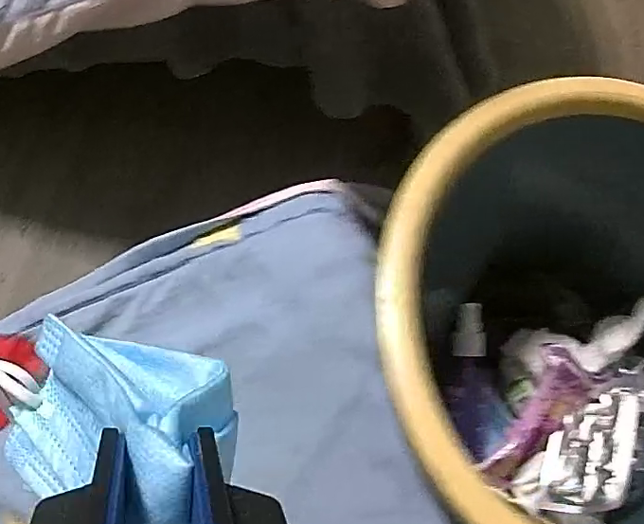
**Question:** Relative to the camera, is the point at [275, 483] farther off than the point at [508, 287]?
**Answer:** No.

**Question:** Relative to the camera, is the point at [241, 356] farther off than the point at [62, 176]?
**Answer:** No.

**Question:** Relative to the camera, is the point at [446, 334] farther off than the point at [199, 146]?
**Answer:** No.

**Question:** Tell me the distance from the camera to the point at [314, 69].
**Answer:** ~18.1 inches.

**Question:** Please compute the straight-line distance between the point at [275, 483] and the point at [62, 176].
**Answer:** ~22.5 inches.

